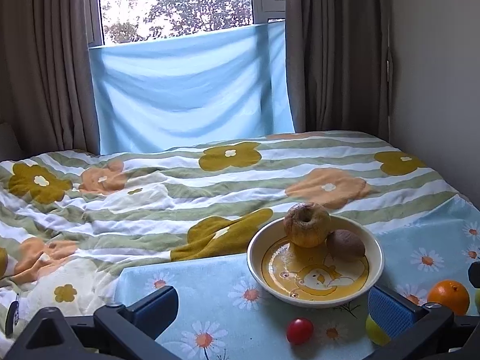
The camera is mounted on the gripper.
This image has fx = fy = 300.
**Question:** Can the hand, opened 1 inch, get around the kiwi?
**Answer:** Nope.

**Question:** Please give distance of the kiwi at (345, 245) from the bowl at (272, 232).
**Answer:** 4.8 inches.

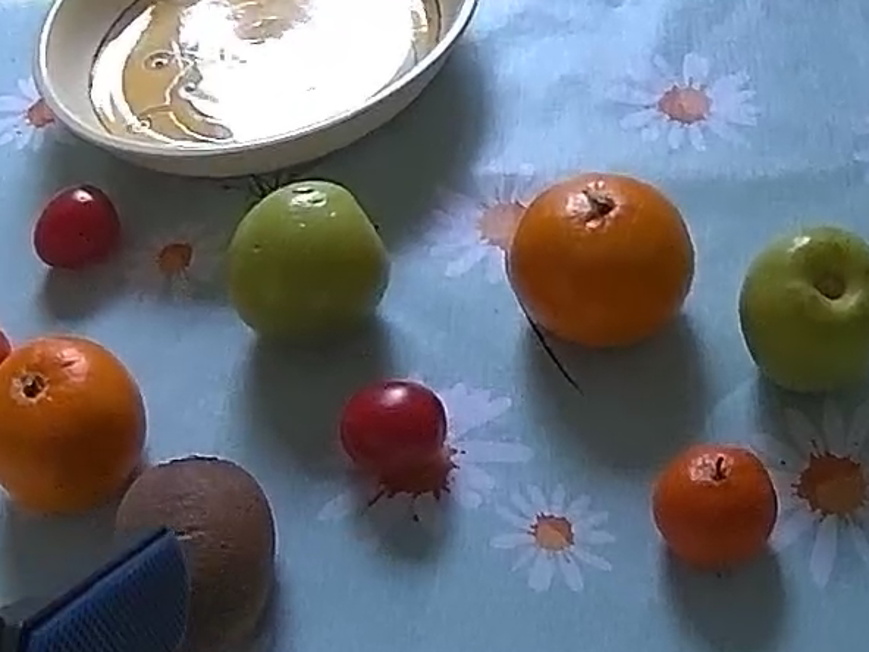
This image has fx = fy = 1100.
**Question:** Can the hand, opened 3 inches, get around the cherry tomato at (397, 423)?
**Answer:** Yep.

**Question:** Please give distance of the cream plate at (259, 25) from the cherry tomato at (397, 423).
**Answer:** 9.2 inches.

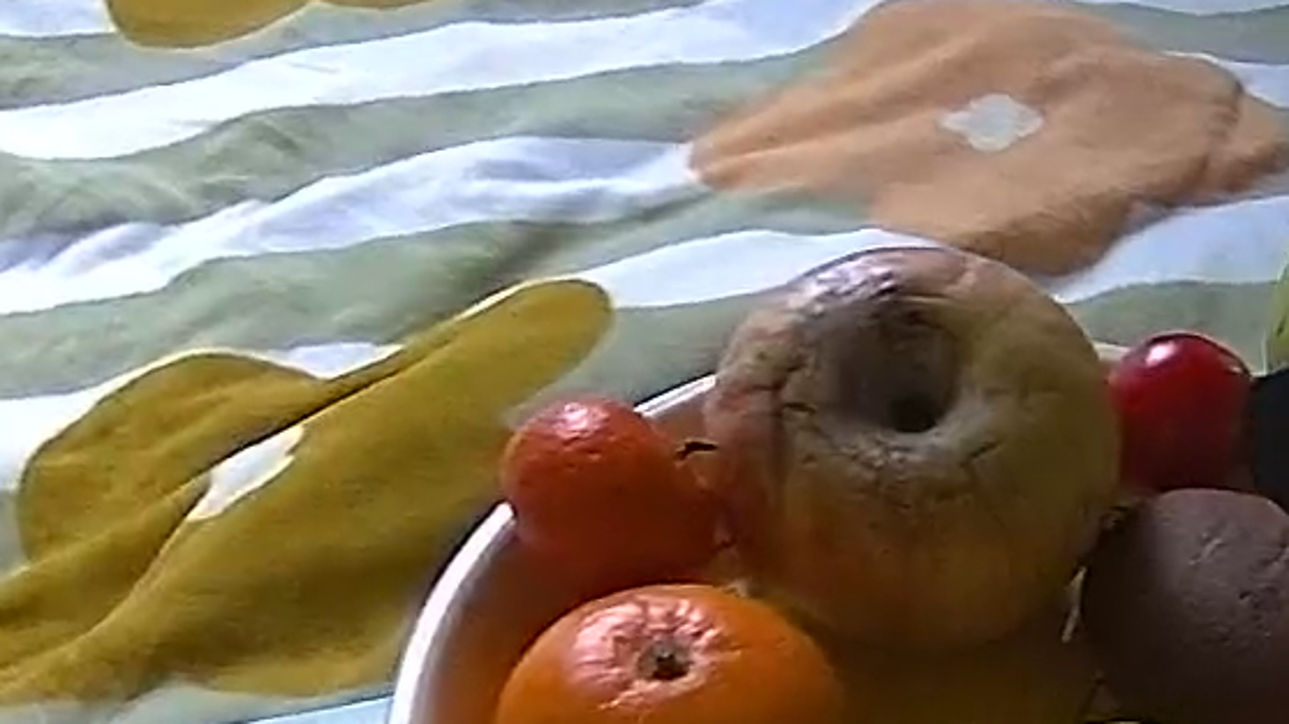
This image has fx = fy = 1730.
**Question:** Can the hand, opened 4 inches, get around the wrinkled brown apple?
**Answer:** Yep.

